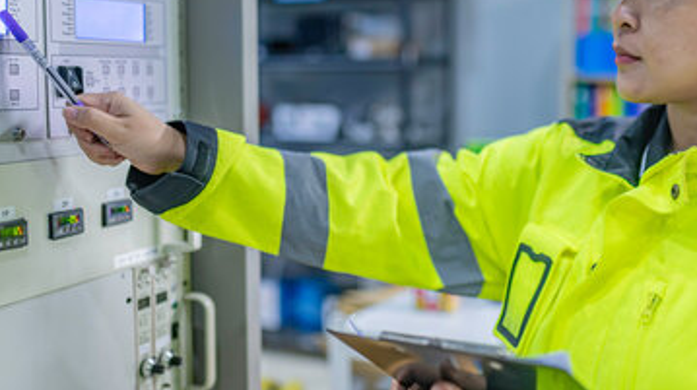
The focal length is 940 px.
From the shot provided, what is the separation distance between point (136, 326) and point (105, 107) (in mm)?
371

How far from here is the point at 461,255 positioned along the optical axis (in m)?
1.39

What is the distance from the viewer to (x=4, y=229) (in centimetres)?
112

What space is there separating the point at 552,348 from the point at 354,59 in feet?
12.1

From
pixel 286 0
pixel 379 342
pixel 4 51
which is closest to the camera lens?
pixel 379 342

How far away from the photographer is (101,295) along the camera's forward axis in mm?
1319

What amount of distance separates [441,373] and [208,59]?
708mm

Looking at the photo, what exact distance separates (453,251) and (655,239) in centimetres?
33

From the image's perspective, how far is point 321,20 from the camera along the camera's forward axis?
16.4ft

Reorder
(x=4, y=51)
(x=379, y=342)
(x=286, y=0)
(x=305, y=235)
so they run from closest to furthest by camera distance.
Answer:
1. (x=379, y=342)
2. (x=4, y=51)
3. (x=305, y=235)
4. (x=286, y=0)

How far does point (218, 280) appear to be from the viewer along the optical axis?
1544 millimetres

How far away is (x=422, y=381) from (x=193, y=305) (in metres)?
0.64

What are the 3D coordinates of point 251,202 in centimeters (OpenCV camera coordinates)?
(-13, 1, 128)

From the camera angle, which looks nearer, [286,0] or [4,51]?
[4,51]

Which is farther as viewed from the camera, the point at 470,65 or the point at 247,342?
the point at 470,65

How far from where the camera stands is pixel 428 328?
274 centimetres

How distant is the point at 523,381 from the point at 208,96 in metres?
0.78

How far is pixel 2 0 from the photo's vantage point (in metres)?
1.10

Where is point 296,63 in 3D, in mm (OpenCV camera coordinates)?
(-274, -690, 4865)

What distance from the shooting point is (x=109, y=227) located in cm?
132

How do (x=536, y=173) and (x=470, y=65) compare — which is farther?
(x=470, y=65)

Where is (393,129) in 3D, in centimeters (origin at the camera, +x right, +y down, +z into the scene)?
(23, -35, 491)

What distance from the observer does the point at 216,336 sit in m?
1.57
